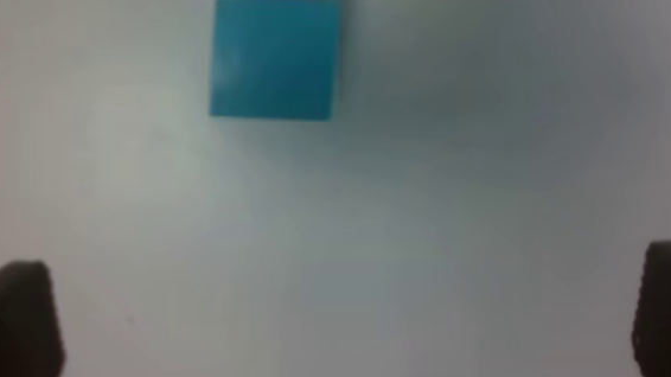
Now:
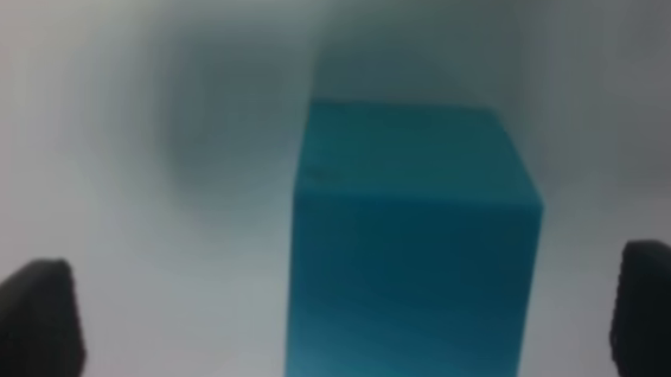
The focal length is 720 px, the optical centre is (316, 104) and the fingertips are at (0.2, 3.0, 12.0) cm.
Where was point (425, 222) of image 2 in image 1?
[283, 18]
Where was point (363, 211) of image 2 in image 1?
[253, 12]
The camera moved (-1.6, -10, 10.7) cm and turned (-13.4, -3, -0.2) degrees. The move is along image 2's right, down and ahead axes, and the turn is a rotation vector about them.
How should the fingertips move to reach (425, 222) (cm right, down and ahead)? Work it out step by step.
In image 1: (283, 18)
Lens distortion: small
With the camera's turn undone = (283, 18) rotated by (13.4, 3, 0.2) degrees = (321, -161)
Disparity in y = -161 - 222 = -383 px
Pixels from centre = -161 - 104 = -265 px
Depth = (focal length · move down - pixels from centre · move ahead) / disparity = (720 · (-10) - (-265) · 10.7) / (-383) = (-7200 - (-2835.5)) / (-383) = -4364.5 / (-383) = 11.4 cm
Right of the camera = (x - centre x) · depth / focal length = (425 - 316) · 11.4 / 720 = 1.7 cm
Down from the camera = (y - centre y) · depth / focal length = (222 - 104) · 11.4 / 720 = 1.9 cm
Offset = (right, down, depth) - fingertips = (1.7, 1.9, 11.4) - (0.2, 3.0, 12.0) = (1.5, -1.1, -0.6) cm
Is that point where the fingertips would close? maybe
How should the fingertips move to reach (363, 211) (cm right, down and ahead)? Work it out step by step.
In image 1: (253, 12)
Lens distortion: small
With the camera's turn undone = (253, 12) rotated by (13.4, 3, 0.2) degrees = (289, -167)
Disparity in y = -167 - 211 = -378 px
Pixels from centre = -167 - 104 = -271 px
Depth = (focal length · move down - pixels from centre · move ahead) / disparity = (720 · (-10) - (-271) · 10.7) / (-378) = (-7200 - (-2899.7)) / (-378) = -4300.3 / (-378) = 11.4 cm
Right of the camera = (x - centre x) · depth / focal length = (363 - 316) · 11.4 / 720 = 0.7 cm
Down from the camera = (y - centre y) · depth / focal length = (211 - 104) · 11.4 / 720 = 1.7 cm
Offset = (right, down, depth) - fingertips = (0.7, 1.7, 11.4) - (0.2, 3.0, 12.0) = (0.5, -1.3, -0.6) cm
Is that point where the fingertips would close? maybe
